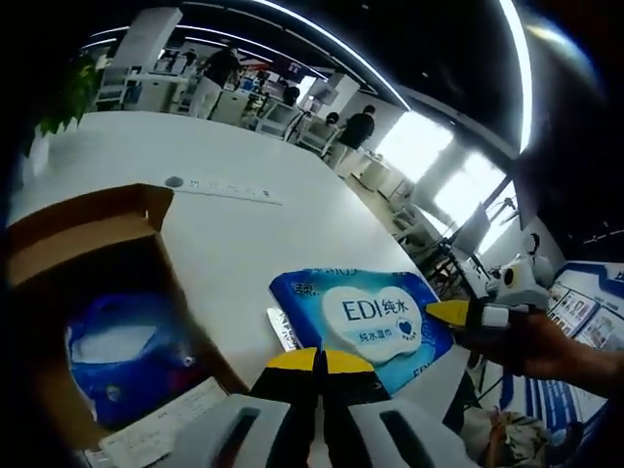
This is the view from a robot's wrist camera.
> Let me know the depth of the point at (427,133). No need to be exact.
Close to 140 inches.
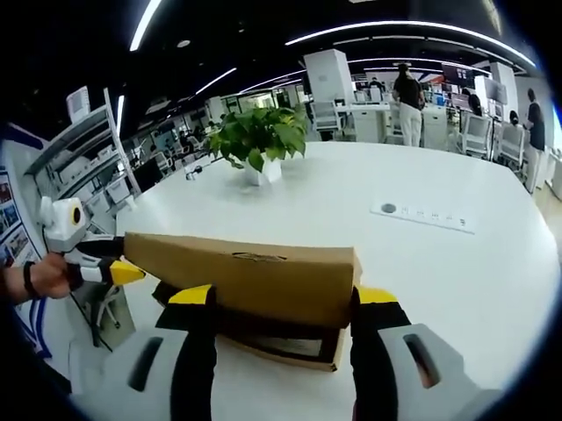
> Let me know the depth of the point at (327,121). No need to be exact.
Close to 115 inches.
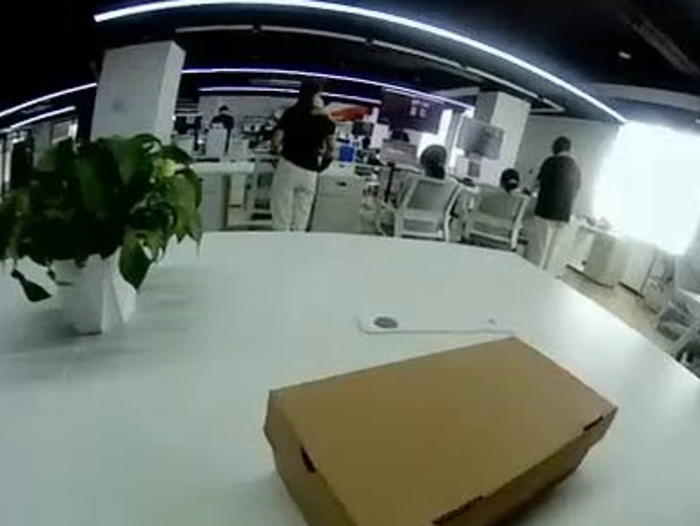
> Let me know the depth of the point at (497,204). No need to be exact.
Close to 122 inches.
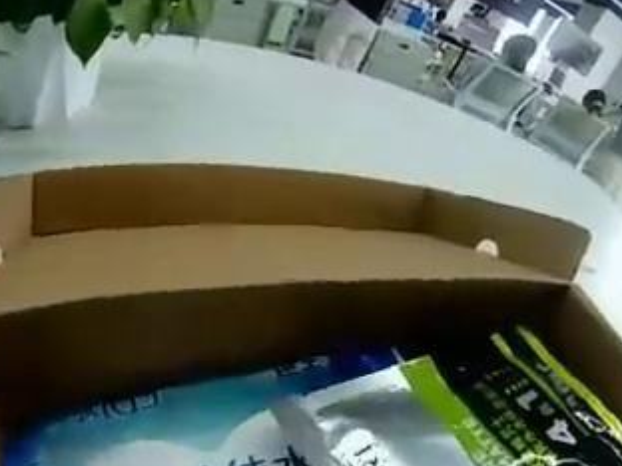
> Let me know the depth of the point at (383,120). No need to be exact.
Close to 26 inches.
